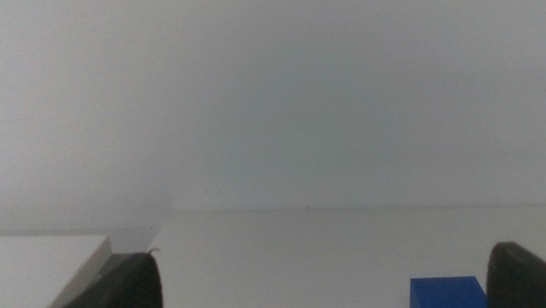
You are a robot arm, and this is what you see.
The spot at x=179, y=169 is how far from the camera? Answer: 65.1 centimeters
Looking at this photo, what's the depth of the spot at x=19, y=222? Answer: 69.1 centimeters
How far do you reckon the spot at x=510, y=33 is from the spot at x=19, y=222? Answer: 62.4 centimeters
